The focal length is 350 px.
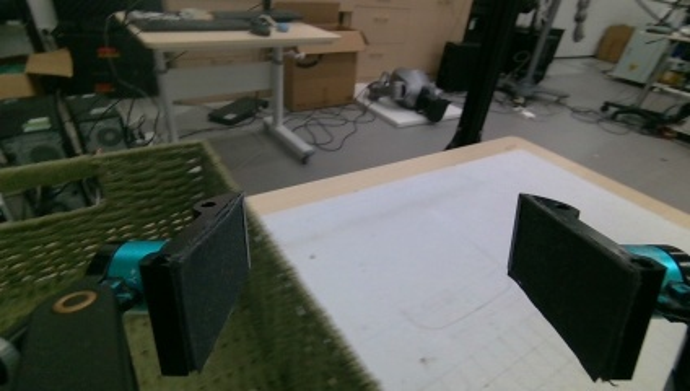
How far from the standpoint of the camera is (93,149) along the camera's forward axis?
1.38m

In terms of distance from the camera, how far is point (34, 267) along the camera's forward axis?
30.4 cm

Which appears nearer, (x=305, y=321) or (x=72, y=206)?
(x=305, y=321)

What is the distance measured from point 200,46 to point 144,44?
182 millimetres

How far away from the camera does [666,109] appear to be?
9.556 ft

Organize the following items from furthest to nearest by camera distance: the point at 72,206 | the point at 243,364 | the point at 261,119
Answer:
1. the point at 261,119
2. the point at 72,206
3. the point at 243,364

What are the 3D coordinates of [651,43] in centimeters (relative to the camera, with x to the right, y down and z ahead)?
(311.2, -154.6, 356.6)

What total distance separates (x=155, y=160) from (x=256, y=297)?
157mm

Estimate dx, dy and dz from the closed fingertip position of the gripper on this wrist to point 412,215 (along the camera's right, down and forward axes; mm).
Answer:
(80, 20, 359)

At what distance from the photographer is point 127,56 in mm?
2136

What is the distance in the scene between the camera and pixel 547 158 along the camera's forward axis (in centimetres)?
67.3

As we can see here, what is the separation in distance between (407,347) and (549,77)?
180.62 inches

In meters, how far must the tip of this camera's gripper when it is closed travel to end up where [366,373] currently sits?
0.09

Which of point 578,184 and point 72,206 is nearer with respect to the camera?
point 578,184

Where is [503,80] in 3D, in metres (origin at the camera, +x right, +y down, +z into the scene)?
(1.492, -1.082, 3.315)

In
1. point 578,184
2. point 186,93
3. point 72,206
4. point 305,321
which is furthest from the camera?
point 186,93

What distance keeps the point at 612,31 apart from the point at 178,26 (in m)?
5.48

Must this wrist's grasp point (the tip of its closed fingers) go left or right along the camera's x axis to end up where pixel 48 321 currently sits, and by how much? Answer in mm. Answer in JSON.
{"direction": "left", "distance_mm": 57}

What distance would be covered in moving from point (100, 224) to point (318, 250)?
21.2 cm

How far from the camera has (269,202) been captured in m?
0.48

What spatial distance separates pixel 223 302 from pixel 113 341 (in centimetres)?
3.3

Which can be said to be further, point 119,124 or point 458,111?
point 458,111

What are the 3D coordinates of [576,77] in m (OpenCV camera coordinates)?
(2.770, -1.413, 4.192)

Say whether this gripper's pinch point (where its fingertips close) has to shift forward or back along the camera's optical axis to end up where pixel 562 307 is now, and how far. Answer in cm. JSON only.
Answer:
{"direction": "back", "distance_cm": 3.2}

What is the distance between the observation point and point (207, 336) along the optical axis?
0.07 metres

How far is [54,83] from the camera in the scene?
2.03 m

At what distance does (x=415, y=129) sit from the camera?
2.40 m
